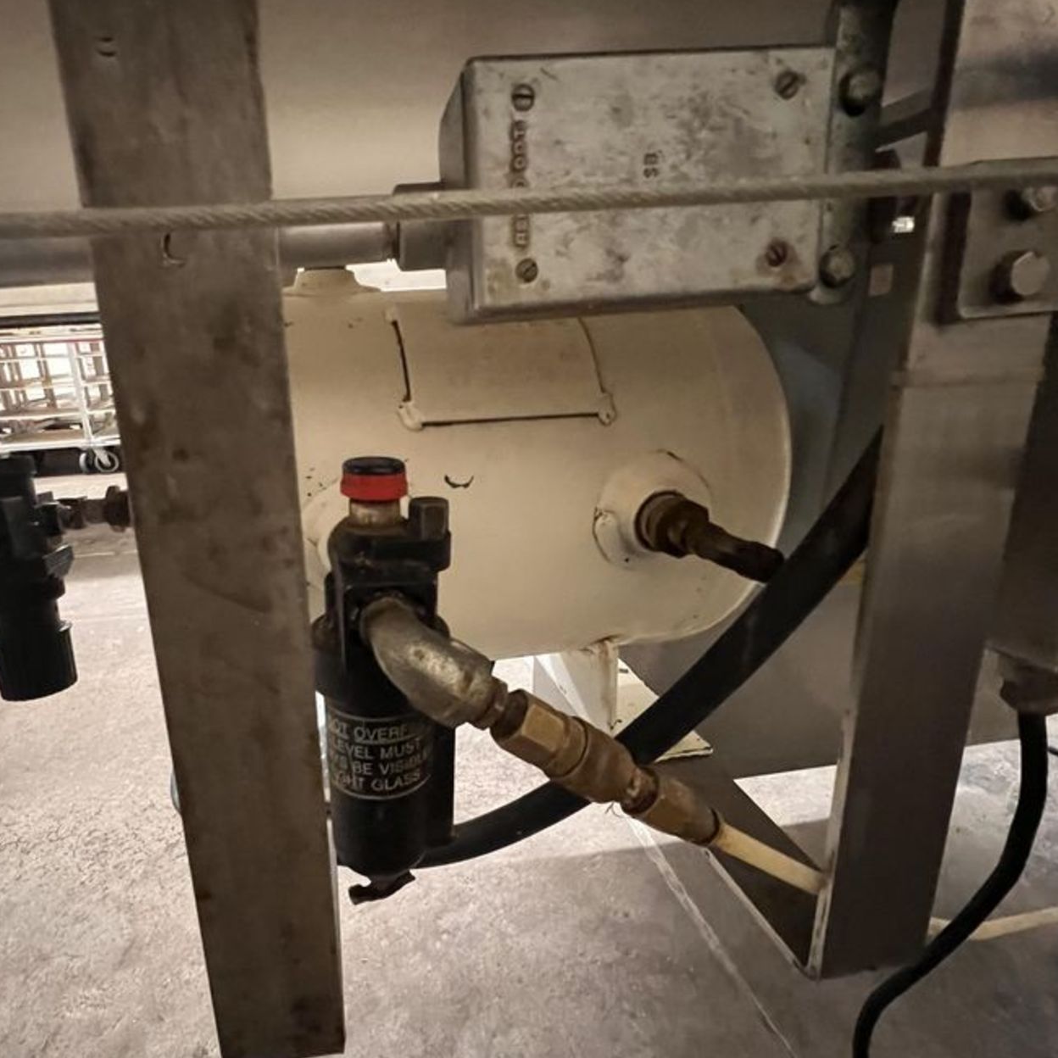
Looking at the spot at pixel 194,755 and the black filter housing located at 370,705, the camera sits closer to the spot at pixel 194,755.
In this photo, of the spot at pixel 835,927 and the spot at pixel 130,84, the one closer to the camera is the spot at pixel 130,84.
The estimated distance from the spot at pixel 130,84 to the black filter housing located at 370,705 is 26 centimeters.
